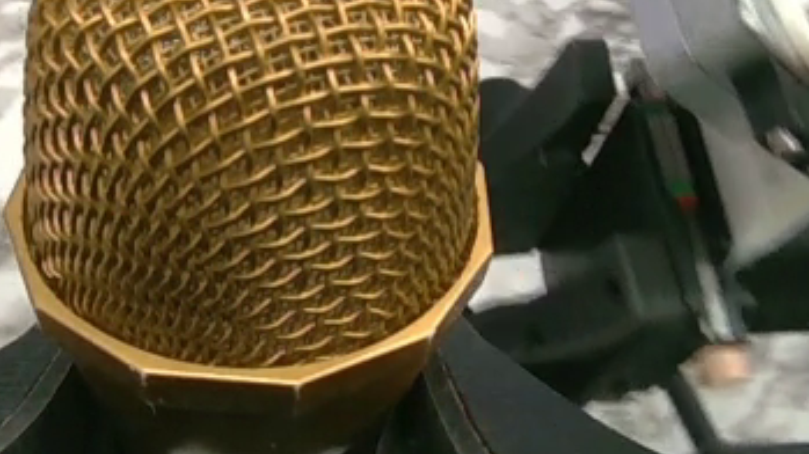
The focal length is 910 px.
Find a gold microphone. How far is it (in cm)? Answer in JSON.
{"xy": [246, 207], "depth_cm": 7.6}
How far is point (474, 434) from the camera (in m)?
0.079
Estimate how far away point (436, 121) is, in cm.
8.2
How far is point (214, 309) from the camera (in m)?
0.080
